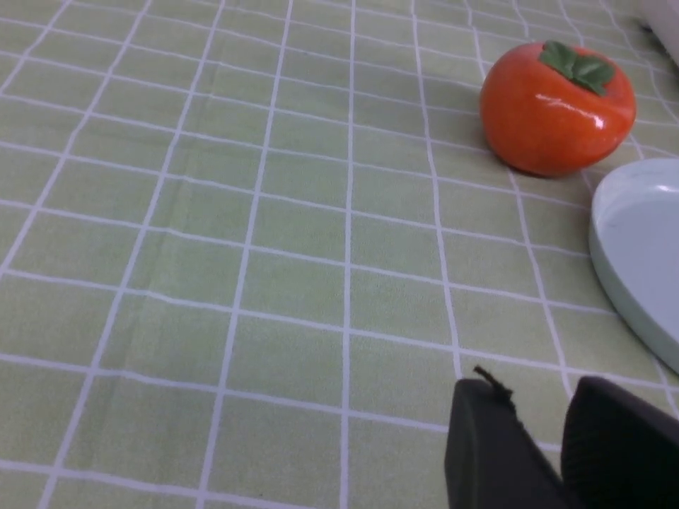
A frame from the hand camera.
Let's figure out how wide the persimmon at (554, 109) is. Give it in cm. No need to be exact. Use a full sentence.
Measured across, the persimmon at (554, 109) comes to 8 cm.

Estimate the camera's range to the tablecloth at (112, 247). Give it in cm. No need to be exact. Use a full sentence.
From where the picture was taken, the tablecloth at (112, 247) is about 26 cm away.

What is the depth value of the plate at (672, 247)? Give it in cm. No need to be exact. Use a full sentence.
The camera is separated from the plate at (672, 247) by 32 cm.

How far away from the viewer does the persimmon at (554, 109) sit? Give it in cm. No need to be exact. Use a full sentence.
The distance from the camera to the persimmon at (554, 109) is 32 cm.

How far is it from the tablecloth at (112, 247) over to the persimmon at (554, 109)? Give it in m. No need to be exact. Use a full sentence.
The estimated distance from the persimmon at (554, 109) to the tablecloth at (112, 247) is 0.22 m.

